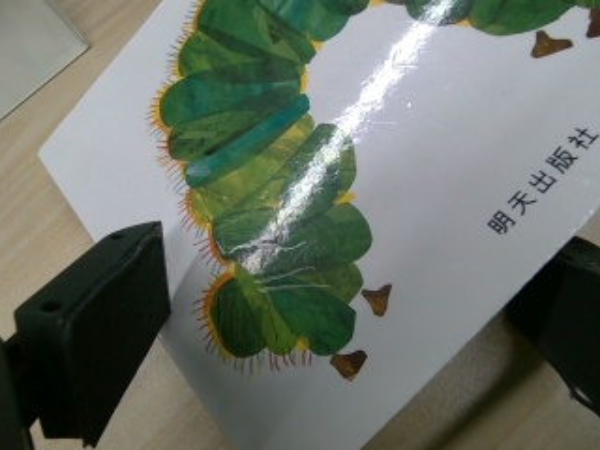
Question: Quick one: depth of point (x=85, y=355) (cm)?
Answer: 6.1 cm

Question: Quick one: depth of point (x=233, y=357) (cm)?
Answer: 9.3 cm

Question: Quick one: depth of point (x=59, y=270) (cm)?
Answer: 12.5 cm

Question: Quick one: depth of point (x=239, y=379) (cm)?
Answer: 9.2 cm

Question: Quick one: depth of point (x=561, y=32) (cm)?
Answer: 8.3 cm

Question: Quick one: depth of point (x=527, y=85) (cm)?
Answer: 8.3 cm

